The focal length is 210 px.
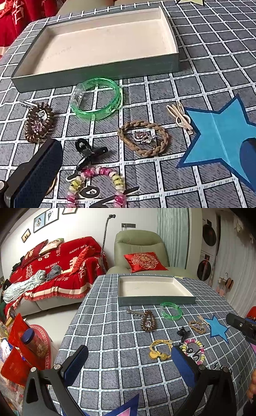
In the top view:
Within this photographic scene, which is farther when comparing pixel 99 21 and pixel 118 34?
pixel 99 21

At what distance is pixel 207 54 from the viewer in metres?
0.341

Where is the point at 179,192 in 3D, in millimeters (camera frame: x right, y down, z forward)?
(50, 91, 196)

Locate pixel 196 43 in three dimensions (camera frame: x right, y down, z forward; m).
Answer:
(0.129, -0.114, 0.371)

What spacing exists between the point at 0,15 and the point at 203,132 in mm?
1337

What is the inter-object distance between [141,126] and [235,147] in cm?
11.7

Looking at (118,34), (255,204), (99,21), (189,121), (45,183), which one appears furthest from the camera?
(99,21)

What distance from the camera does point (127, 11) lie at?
45.0 cm

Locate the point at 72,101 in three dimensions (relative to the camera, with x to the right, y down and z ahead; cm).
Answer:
(-7.9, -0.2, 29.0)

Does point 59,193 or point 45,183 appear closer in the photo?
point 45,183

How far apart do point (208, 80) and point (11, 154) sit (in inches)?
12.15

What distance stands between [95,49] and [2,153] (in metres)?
0.259

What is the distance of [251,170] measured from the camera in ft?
0.282

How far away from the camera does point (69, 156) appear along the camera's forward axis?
0.248m

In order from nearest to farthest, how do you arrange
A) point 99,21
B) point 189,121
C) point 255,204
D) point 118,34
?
point 255,204, point 189,121, point 118,34, point 99,21

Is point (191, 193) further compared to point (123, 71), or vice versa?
point (123, 71)

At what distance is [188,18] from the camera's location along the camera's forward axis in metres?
0.448

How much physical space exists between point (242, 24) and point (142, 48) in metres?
0.245

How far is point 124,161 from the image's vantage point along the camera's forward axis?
23.3cm

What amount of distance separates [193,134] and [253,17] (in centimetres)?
37.7

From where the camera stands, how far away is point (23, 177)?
0.076 metres

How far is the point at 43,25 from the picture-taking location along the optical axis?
563mm

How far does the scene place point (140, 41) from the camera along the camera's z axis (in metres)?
0.398
